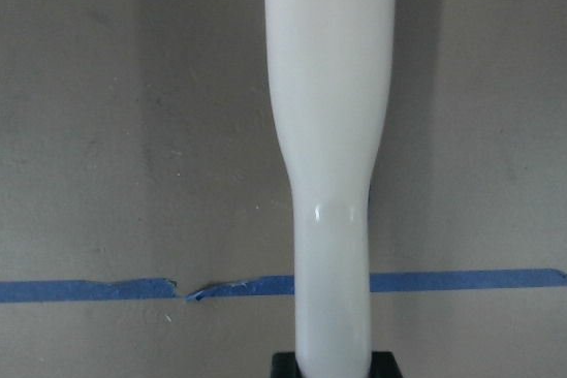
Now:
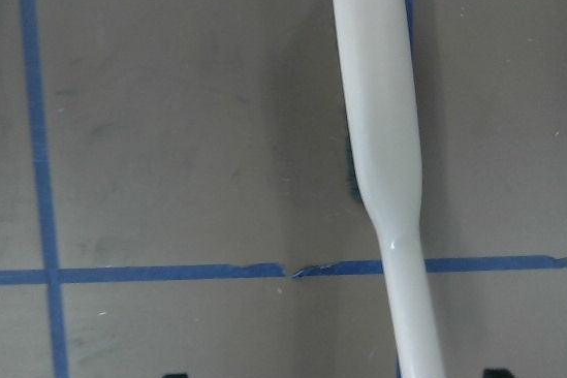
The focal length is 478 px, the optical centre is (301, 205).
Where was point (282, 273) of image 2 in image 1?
[172, 293]
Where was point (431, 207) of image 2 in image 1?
[398, 199]
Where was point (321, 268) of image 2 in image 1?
[232, 285]
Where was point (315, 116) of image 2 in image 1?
[223, 50]
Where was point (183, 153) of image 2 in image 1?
[0, 103]
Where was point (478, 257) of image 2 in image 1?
[461, 271]
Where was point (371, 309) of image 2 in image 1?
hidden
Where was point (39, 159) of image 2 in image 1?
out of view
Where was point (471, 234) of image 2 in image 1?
[453, 240]
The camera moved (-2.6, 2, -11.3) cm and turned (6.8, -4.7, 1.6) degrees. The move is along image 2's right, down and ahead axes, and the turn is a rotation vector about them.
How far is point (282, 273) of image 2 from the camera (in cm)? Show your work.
Match in image 1: (172, 293)
Lens distortion: small
With the camera's turn undone = (172, 293) rotated by (-6.8, 4.7, -1.6) degrees = (213, 354)
Disparity in y = 354 - 273 = 81 px
Pixels from centre = 354 - 205 = 149 px
Depth = (focal length * move down - pixels from centre * move ahead) / disparity = (478 * 2 - 149 * (-11.3)) / 81 = (956 - (-1683.7)) / 81 = 2639.7 / 81 = 32.6 cm
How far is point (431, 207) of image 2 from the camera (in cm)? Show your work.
Match in image 1: (398, 199)
Lens distortion: small
With the camera's turn undone = (398, 199) rotated by (-6.8, 4.7, -1.6) degrees = (441, 253)
Disparity in y = 253 - 207 = 46 px
Pixels from centre = 253 - 205 = 48 px
Depth = (focal length * move down - pixels from centre * move ahead) / disparity = (478 * 2 - 48 * (-11.3)) / 46 = (956 - (-542.4)) / 46 = 1498.4 / 46 = 32.6 cm
